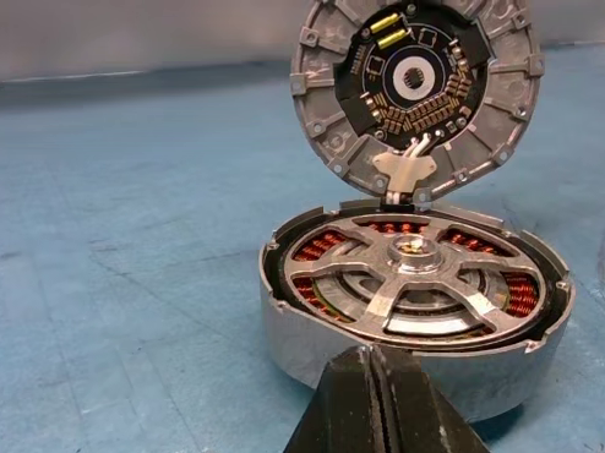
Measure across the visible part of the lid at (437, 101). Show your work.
Actual size ≈ 8.6 cm
Edges: (294, 101), (535, 101)
Size in the image = 535 - 294 = 241 px
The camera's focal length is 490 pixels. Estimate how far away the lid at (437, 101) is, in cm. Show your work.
Distance = focal length * actual size / size in the image = 490 * 8.6 / 241 = 17.5 cm
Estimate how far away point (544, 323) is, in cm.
12.6
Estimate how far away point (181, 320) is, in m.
0.169
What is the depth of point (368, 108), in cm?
17.7
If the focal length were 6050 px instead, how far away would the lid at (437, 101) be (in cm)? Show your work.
Distance = focal length * actual size / size in the image = 6050 * 8.6 / 241 = 215.9 cm
